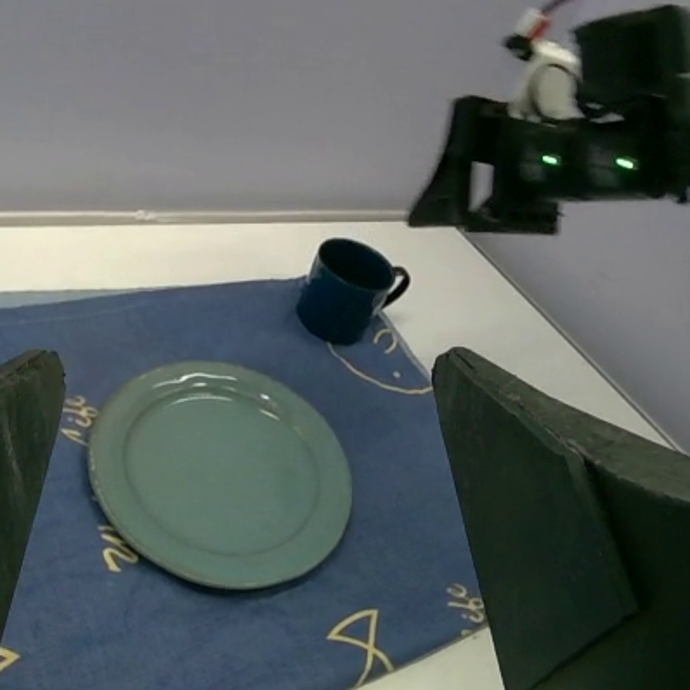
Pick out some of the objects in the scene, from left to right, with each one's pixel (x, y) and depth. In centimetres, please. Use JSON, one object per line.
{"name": "green plate", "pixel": [221, 475], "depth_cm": 55.1}
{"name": "dark blue mug", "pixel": [347, 283], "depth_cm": 69.4}

